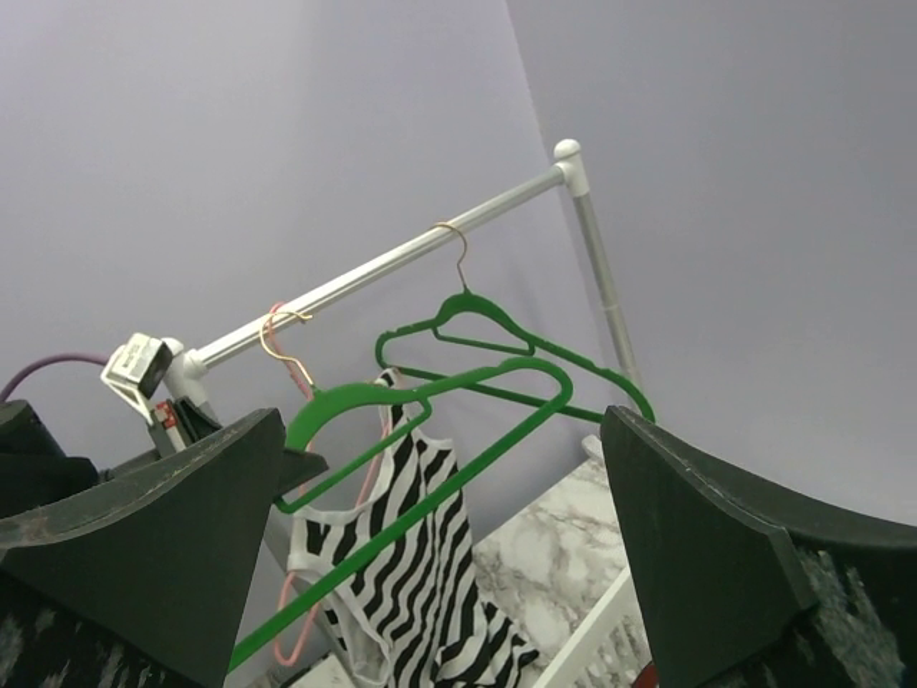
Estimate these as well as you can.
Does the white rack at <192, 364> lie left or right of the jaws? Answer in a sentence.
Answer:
I'm going with left.
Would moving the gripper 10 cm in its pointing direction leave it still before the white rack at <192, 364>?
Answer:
yes
